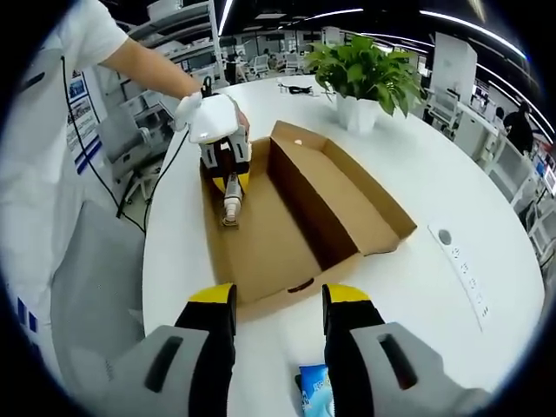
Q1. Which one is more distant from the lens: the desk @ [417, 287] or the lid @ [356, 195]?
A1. The lid.

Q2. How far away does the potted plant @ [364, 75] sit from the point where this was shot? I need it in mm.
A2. 354 mm.

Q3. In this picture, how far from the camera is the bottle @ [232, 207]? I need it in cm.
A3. 30.9 cm.

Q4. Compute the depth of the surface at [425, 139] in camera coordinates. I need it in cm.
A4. 52.7 cm.

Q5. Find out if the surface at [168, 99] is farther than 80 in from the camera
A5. No.

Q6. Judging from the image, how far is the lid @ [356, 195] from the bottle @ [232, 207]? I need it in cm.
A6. 22.9 cm.

